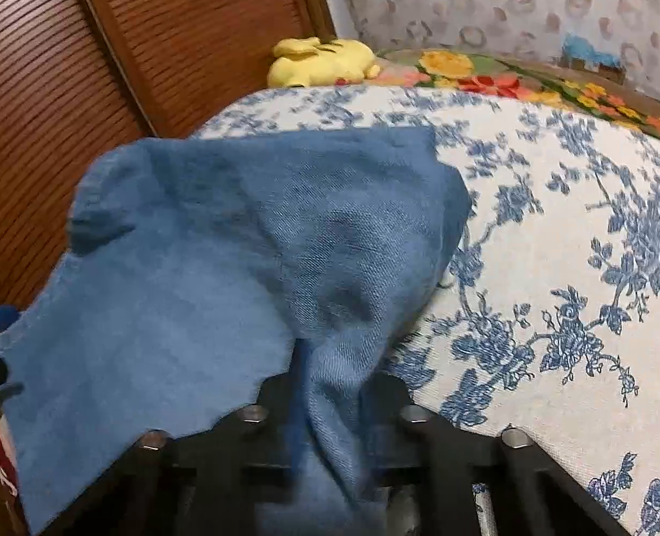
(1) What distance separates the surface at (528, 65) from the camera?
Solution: I'd estimate 88.8 cm.
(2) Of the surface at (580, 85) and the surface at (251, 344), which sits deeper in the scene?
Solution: The surface at (580, 85), I'd say.
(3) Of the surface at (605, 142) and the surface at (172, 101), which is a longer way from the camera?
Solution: It's the surface at (172, 101).
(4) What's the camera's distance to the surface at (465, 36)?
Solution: Close to 138.7 cm.
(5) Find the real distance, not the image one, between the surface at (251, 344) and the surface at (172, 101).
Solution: approx 74.7 cm
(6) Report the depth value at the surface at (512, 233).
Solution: The depth is 15.0 cm.
